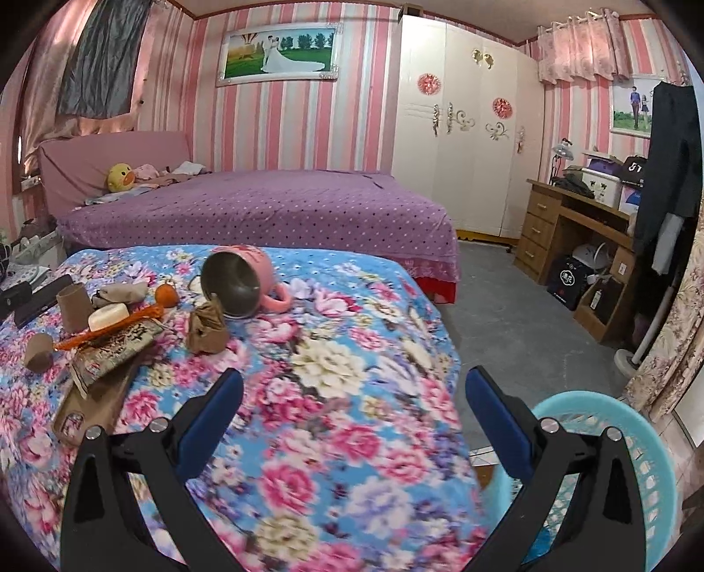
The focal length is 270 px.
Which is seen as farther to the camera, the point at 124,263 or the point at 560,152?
the point at 560,152

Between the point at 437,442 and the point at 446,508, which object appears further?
the point at 437,442

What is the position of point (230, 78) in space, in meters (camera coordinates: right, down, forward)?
(-1.322, -2.275, 2.054)

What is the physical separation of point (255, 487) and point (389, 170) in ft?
8.054

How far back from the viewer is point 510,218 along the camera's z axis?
7.694ft

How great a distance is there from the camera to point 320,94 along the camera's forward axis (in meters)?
2.275

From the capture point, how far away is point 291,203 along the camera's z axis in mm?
952

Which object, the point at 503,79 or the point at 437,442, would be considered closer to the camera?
the point at 437,442

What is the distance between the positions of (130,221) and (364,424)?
1.264 m

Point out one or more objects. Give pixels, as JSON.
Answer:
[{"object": "turquoise basket", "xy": [650, 445]}]

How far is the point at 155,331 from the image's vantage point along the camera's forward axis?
0.666 feet

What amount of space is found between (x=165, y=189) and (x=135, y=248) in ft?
4.427

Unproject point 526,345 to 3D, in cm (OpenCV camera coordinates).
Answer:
(80.6, 26.2, 105.8)

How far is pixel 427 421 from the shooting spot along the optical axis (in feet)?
0.592

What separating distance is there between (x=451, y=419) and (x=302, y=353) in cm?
14.2

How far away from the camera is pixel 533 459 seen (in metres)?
0.053

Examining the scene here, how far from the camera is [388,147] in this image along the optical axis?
239.5cm

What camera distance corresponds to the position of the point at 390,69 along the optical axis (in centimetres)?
215.0
